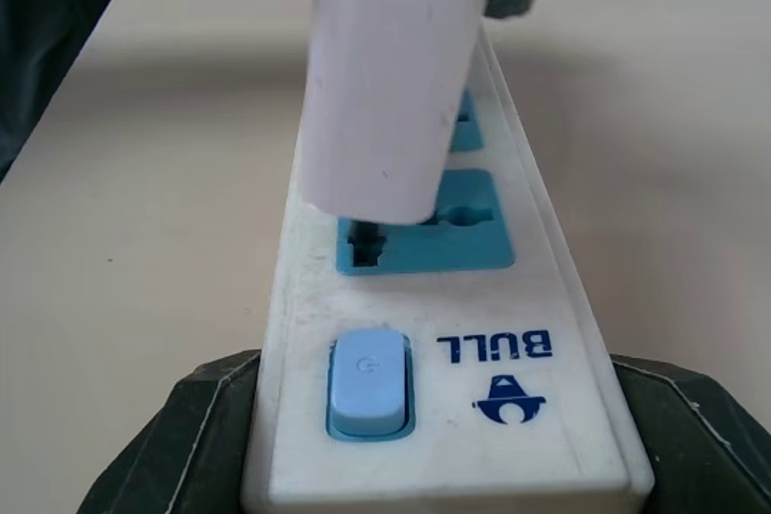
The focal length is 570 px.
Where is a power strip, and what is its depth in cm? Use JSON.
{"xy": [518, 460], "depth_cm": 7.3}
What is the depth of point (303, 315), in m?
0.092
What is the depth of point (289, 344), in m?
0.088
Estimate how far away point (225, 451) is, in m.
0.071
